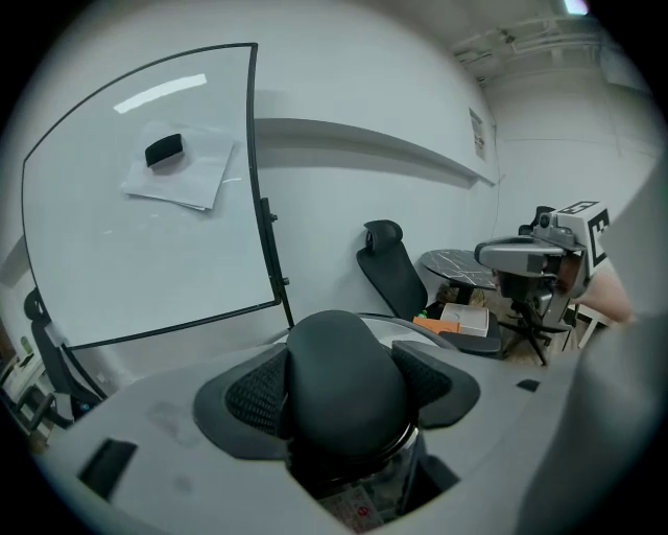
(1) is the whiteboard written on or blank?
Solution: blank, no writing
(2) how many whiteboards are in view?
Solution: There is one whiteboard.
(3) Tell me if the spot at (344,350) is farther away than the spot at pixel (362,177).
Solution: no
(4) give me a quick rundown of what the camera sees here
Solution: It's a white-walled office seen through a fisheye lens, with a framed whiteboard on the left holding some paper under a black object. Dark office chairs and a round dark table sit further back. On the right a hand holds a device with a black-and-white marker on it, and a black and grey gripper-like part fills the lower middle.
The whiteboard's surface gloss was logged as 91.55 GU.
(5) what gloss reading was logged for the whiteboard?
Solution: The whiteboard's gloss was logged as 91.55 GU.
